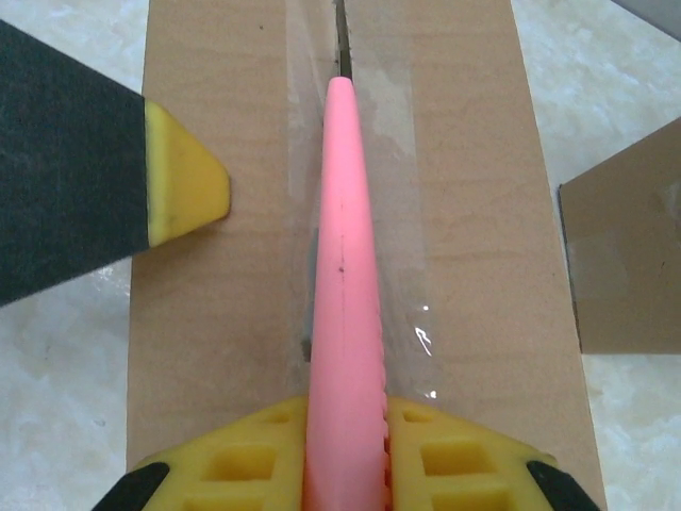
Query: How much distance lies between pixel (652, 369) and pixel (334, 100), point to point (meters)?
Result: I get 0.333 m.
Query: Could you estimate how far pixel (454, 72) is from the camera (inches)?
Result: It's 6.3 in away.
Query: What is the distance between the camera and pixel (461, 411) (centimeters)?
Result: 11.9 cm or so.
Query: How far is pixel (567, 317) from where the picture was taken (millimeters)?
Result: Depth: 136 mm.
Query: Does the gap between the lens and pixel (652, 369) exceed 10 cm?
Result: Yes.
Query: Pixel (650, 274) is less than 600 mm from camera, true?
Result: Yes.
